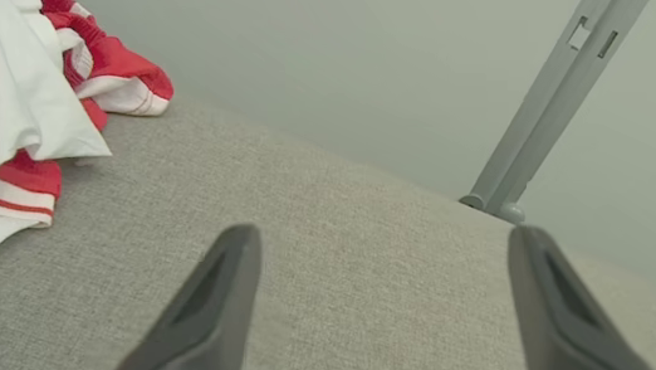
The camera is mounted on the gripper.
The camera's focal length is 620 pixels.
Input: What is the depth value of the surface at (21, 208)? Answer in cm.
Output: 27.7 centimetres
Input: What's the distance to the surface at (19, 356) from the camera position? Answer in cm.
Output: 22.7 centimetres
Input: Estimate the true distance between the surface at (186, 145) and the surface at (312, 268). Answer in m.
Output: 0.123 metres
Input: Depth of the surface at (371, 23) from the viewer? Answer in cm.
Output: 65.1 centimetres
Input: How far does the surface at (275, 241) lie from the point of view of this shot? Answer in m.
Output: 0.336 metres
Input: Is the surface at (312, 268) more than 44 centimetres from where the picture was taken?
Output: no
